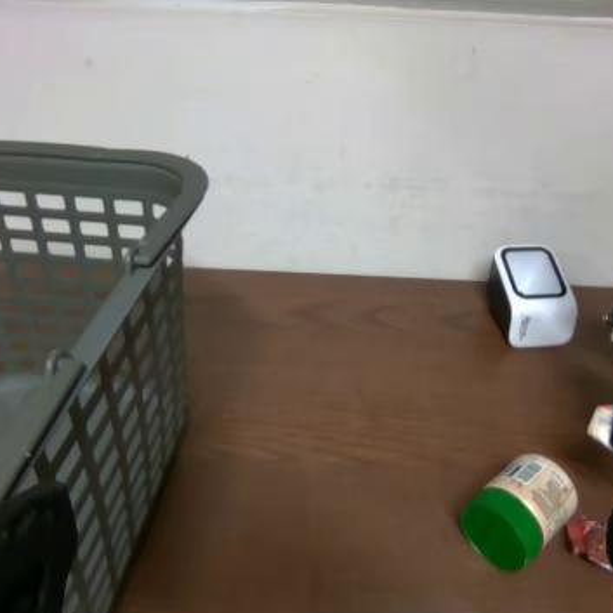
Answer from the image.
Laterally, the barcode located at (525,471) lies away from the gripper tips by 0.163 metres right.
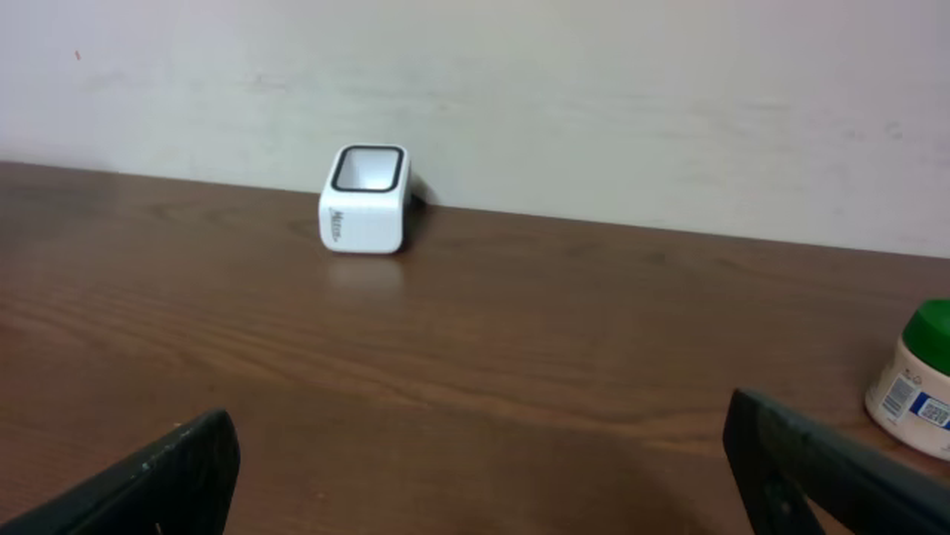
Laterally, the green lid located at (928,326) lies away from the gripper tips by 0.279 metres right.
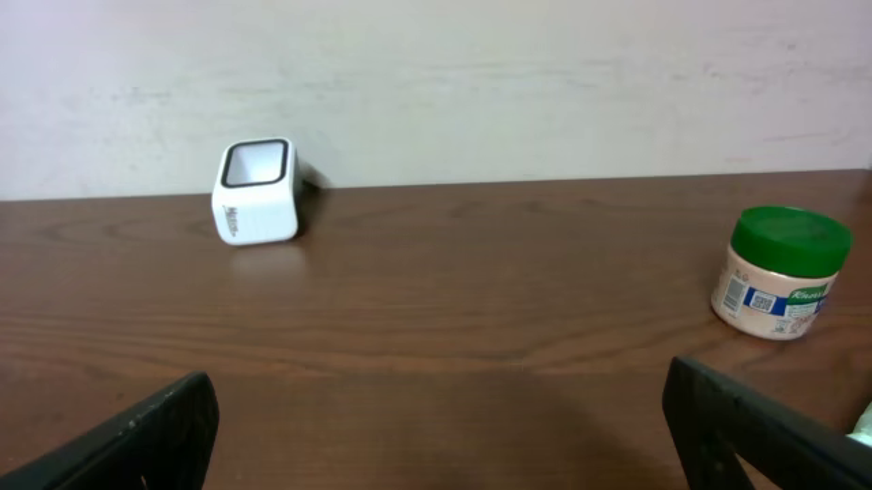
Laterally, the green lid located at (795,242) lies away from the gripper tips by 0.246 metres right.
